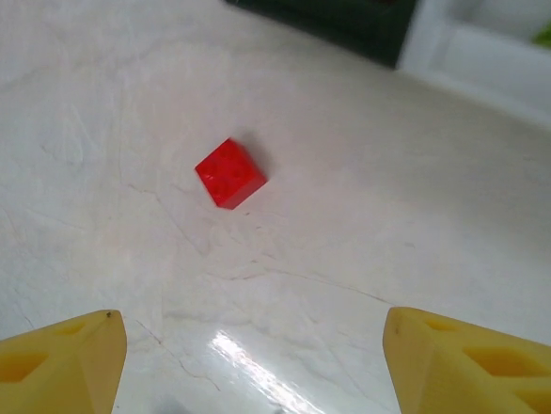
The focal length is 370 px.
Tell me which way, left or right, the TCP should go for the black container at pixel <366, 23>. right
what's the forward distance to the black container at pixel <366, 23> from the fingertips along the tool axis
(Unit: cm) 12.7 centimeters
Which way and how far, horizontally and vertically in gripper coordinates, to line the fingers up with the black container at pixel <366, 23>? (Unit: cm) right by 5.5 centimeters, up by 6.6 centimeters
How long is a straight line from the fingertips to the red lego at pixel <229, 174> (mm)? 138 millimeters
